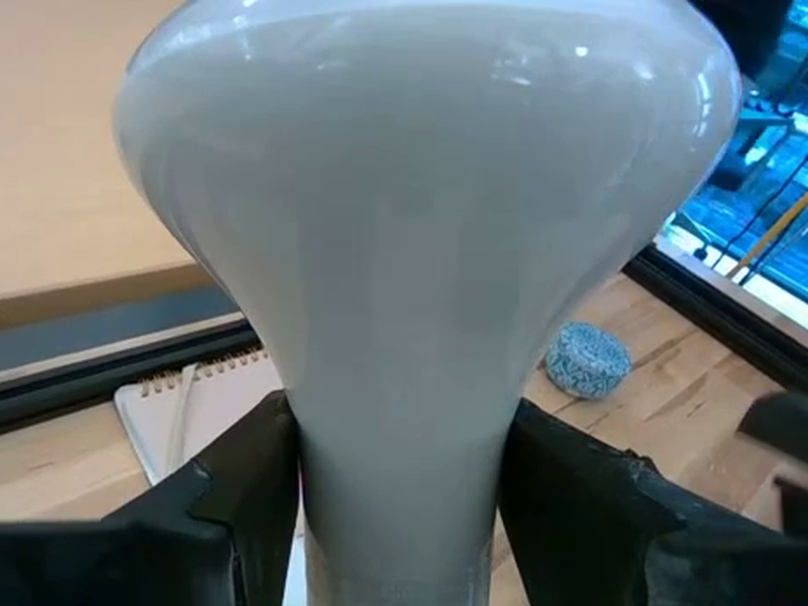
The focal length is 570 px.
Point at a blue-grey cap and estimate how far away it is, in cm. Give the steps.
Location: (585, 356)
Edges: (570, 393), (605, 331)
Size in pixels = sqrt((605 - 570)^2 + (393 - 331)^2) = 71 px
Real size ≈ 6.0 cm
Depth = focal length * real size / size in pixels = 570 * 6.0 / 71 = 48.2 cm
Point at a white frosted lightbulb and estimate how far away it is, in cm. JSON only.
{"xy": [420, 244], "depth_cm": 6.8}
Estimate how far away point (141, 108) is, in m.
0.071
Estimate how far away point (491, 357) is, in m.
0.078
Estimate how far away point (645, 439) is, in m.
0.438
